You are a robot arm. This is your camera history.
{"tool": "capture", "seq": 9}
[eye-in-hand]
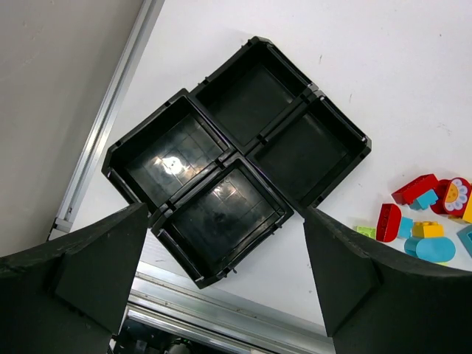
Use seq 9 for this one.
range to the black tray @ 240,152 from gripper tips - 26.5 centimeters.
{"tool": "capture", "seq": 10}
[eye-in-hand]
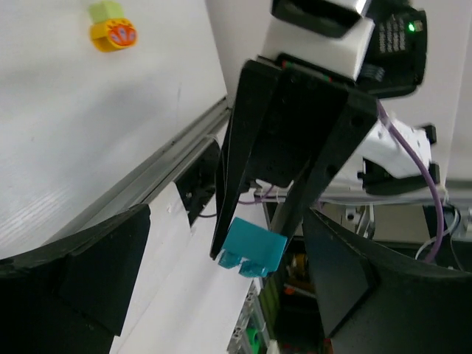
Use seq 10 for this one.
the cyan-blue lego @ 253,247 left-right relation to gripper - Right.
